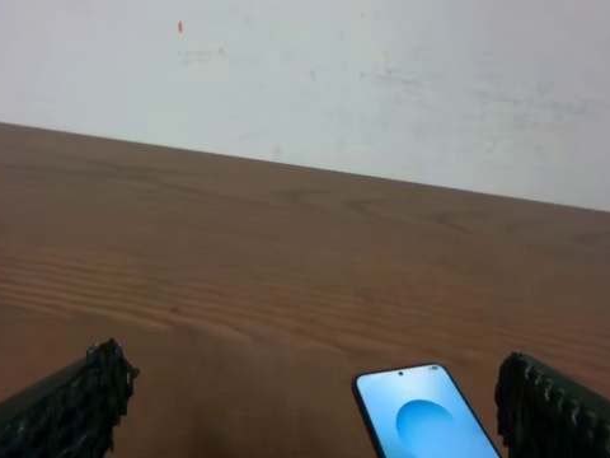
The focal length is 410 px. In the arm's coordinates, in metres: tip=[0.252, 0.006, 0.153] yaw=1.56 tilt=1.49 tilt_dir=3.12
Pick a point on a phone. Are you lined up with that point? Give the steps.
Phone: pixel (421, 424)
Where the gripper would land, going straight down: below the image
Error right in the image ≈ 0.095 m
Error up in the image ≈ 0.100 m
Image right, in the arm's axes = (cos(yaw), sin(yaw)) = (cos(1.56), sin(1.56)) = (0.011, 1.000)
Image up, in the arm's axes = (-sin(yaw), cos(yaw)) = (-1.000, 0.011)
Move = error right × image right + error up × image up = 0.095 × (0.011, 1.000) + 0.100 × (-1.000, 0.011) = (-0.099, 0.096) m
Target = tip + move = (0.252, 0.006) + (-0.099, 0.096) = (0.153, 0.102) m
Length of the move = √((-0.099)² + 0.096²) = 0.138 m
Lined up (within 0.02 m)? 0.138 ≥ 0.02, so no
